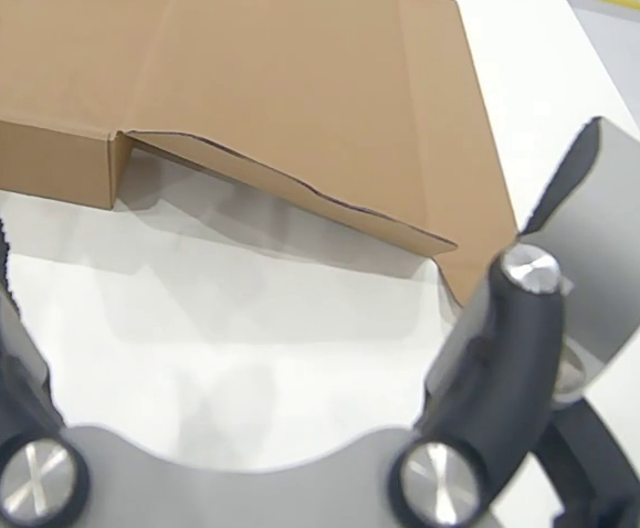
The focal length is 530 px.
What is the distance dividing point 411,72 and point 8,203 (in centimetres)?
32.0

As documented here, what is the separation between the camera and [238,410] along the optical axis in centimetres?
27.7

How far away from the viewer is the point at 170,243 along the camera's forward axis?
1.004 ft

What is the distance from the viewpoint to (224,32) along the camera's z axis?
32.3 cm

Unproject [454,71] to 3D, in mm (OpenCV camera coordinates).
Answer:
(119, -163, 449)

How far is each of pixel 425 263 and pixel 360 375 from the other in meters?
0.085

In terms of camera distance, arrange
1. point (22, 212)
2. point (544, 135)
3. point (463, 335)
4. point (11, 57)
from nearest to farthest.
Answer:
point (463, 335) → point (22, 212) → point (11, 57) → point (544, 135)

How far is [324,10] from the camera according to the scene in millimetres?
398

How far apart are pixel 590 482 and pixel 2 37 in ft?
1.371

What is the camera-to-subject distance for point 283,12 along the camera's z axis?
367 millimetres

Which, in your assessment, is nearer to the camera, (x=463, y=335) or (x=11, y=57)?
(x=463, y=335)

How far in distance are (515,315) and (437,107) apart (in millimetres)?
362

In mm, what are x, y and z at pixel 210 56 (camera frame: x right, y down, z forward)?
(-66, -125, 307)

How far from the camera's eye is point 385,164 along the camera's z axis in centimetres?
35.3

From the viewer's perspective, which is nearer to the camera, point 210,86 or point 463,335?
point 463,335

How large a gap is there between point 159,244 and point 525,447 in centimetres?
25.8

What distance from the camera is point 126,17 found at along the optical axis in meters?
0.383

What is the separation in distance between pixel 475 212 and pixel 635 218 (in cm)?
29.0

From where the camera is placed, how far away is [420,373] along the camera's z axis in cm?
31.2

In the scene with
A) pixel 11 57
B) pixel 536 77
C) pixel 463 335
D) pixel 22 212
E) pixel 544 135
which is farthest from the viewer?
pixel 536 77

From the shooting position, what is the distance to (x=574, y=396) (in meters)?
0.093

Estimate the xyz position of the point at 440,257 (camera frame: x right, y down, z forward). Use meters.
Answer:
(0.073, -0.005, 0.344)

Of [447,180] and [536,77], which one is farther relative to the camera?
[536,77]
